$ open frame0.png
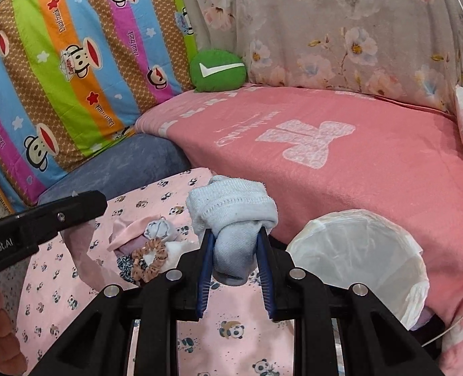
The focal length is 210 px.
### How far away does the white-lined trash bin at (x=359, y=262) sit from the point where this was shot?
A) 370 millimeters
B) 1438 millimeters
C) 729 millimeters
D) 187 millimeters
A

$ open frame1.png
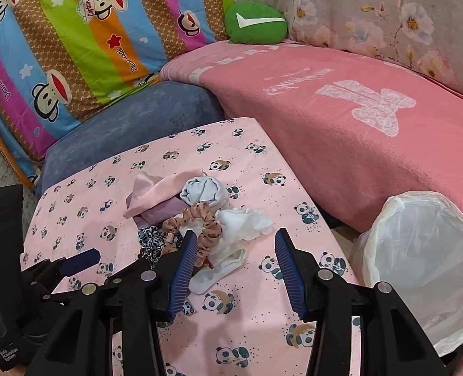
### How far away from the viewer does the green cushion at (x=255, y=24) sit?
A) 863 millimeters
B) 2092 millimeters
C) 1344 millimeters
A

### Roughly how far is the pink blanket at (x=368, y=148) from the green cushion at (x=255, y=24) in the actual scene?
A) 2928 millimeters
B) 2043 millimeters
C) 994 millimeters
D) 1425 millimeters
C

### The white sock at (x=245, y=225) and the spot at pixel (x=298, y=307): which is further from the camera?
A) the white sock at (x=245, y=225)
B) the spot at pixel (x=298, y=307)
A

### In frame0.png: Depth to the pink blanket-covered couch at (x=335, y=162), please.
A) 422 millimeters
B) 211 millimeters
A

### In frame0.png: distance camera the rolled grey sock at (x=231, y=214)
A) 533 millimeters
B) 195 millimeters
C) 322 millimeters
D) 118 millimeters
D

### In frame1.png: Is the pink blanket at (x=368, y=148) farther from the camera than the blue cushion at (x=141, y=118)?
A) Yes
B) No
B

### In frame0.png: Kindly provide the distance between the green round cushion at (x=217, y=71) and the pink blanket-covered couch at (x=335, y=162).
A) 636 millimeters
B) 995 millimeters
B

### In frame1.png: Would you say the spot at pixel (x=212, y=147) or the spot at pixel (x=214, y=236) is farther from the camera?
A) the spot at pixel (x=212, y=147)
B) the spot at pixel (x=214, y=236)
A

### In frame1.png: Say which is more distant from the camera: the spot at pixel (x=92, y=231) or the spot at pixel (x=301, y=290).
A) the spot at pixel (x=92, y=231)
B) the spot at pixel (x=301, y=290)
A

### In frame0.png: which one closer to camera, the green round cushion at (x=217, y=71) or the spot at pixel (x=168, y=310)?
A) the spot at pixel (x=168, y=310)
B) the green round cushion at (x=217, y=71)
A

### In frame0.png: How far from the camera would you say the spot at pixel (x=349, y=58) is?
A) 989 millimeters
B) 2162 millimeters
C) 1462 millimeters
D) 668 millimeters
D

